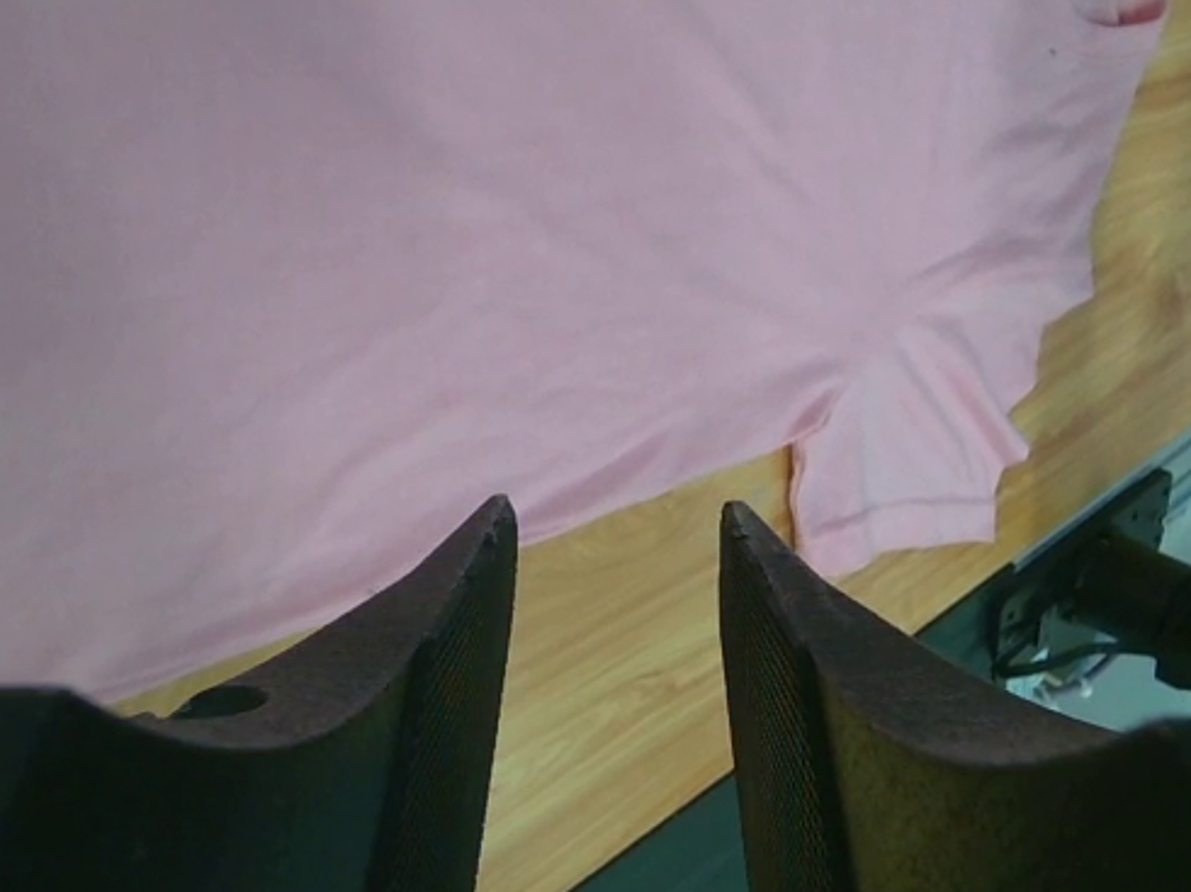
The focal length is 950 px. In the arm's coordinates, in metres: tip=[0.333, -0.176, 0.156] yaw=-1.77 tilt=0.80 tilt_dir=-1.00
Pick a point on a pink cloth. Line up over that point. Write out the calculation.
Pink cloth: pixel (343, 176)
Spot straight below the gripper: (306, 328)
Error right in the image: about 0.013 m
Error up in the image: about 0.040 m
Image right, in the arm's axes = (cos(yaw), sin(yaw)) = (cos(-1.77), sin(-1.77)) = (-0.198, -0.980)
Image up, in the arm's axes = (-sin(yaw), cos(yaw)) = (0.980, -0.198)
Move = error right * image right + error up * image up = 0.013 * (-0.198, -0.980) + 0.040 * (0.980, -0.198) = (0.037, -0.021) m
New position = tip + move = (0.333, -0.176) + (0.037, -0.021) = (0.370, -0.197) m
Length of the move = sqrt(0.037^2 + (-0.021)^2) = 0.043 m
Lined up before moving (within 0.02 m)? 0.043 >= 0.02, so no
